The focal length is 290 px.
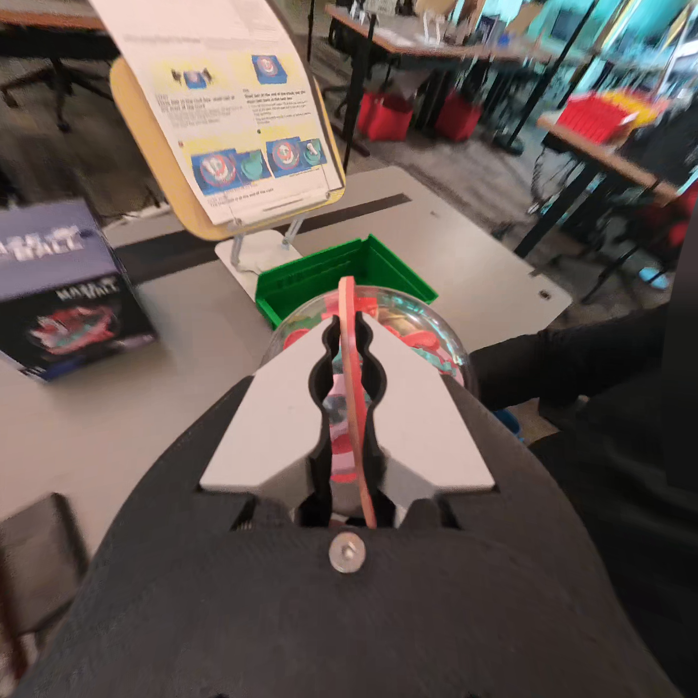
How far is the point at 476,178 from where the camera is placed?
2802mm

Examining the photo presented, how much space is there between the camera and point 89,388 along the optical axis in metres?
0.457

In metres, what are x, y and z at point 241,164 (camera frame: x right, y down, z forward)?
(-0.175, -0.299, 0.475)

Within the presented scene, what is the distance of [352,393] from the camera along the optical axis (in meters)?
0.132

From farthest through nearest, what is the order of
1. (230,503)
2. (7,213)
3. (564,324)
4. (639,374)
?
(564,324)
(7,213)
(639,374)
(230,503)

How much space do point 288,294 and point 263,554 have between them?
1.909 feet

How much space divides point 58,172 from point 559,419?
253.7cm

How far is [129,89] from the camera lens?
1.255 feet

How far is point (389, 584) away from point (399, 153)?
3310 millimetres

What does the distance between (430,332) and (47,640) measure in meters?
0.512

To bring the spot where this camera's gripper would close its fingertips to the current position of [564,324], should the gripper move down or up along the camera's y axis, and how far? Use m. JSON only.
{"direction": "up", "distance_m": 0.141}

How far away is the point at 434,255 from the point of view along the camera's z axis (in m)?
0.831

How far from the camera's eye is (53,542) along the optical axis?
341 mm

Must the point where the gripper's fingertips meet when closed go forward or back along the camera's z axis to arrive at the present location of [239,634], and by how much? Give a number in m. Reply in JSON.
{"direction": "back", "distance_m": 0.111}

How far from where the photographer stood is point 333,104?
3045 mm

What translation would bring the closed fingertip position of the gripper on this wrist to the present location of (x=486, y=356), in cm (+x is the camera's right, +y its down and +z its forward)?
(23.4, 2.8, 34.6)

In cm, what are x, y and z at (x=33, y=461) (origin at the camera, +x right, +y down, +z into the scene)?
(-42.4, 15.1, 39.4)

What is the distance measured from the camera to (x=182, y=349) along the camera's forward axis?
1.715 ft

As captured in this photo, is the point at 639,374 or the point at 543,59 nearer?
the point at 639,374

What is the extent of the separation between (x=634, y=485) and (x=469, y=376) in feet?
0.876

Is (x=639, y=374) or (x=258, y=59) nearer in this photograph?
(x=639, y=374)

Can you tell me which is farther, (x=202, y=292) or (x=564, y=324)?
(x=564, y=324)

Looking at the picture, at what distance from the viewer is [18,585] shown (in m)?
0.318

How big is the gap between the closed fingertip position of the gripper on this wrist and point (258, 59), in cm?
57.6

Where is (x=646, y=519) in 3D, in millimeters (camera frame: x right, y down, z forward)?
(274, 157, 269)

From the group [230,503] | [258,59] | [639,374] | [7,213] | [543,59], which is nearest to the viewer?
[230,503]

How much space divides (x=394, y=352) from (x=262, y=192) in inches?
19.68
